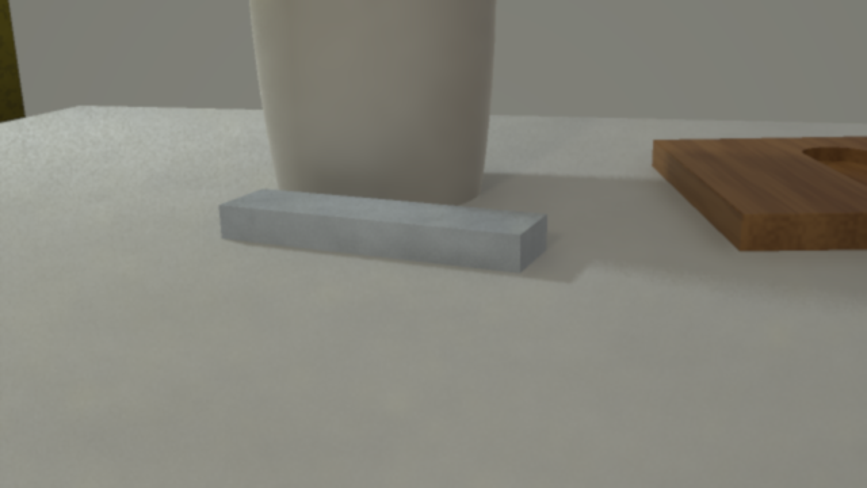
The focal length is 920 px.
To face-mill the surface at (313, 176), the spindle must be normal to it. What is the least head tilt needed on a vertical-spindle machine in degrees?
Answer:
83 deg
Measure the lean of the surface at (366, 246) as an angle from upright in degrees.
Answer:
0 deg
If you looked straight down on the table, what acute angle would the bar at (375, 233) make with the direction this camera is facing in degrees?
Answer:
65 deg
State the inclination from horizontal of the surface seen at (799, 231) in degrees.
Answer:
90 deg
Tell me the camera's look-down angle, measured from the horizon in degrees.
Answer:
16 deg
